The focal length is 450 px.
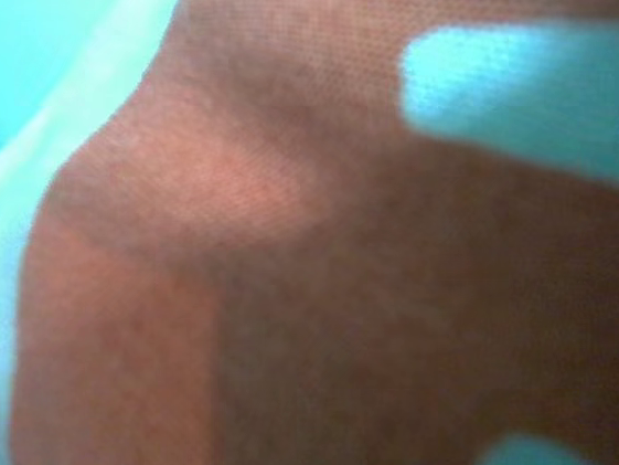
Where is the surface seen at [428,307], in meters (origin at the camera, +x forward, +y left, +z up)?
(0.059, -0.015, -0.010)

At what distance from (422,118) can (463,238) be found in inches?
0.84

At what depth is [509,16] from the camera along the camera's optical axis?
0.08 meters

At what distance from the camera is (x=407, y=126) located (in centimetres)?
4.4

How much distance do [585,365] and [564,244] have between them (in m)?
0.02

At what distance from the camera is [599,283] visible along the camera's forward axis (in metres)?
0.07

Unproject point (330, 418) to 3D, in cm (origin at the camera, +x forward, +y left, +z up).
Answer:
(6.1, -0.3, -2.5)

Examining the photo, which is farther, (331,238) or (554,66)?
(554,66)

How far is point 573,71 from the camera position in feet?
0.24

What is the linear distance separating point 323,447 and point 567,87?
2.66 inches

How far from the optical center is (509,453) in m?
0.06

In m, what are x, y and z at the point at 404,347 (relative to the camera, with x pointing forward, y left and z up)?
(0.059, -0.012, -0.015)

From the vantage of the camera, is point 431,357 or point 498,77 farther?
point 498,77

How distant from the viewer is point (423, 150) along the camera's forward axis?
0.04m

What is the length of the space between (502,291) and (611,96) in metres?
0.04

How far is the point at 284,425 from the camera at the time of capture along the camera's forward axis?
63 mm

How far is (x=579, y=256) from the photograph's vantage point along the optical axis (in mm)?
73

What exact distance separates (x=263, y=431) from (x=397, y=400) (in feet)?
0.07

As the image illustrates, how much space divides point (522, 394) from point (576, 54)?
55 mm

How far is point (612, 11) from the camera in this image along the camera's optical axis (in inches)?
2.79
